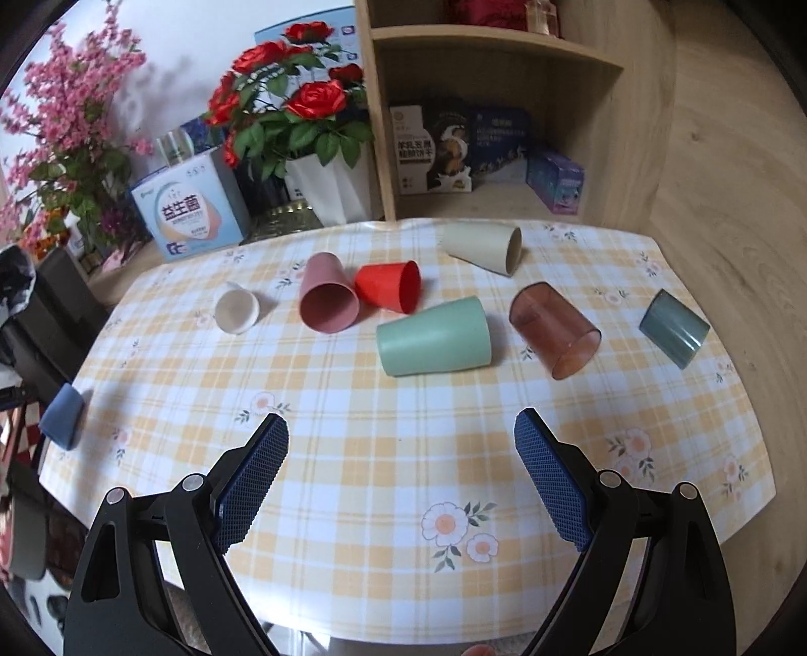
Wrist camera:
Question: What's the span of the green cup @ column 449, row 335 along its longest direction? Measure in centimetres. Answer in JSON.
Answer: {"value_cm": 10.3}

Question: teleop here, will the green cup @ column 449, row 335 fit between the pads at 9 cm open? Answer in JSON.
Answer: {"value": true}

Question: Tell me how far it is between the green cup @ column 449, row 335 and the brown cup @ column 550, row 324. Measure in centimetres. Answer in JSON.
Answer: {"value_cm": 10.4}

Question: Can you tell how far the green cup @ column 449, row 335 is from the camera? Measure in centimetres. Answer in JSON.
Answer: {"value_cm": 28.2}

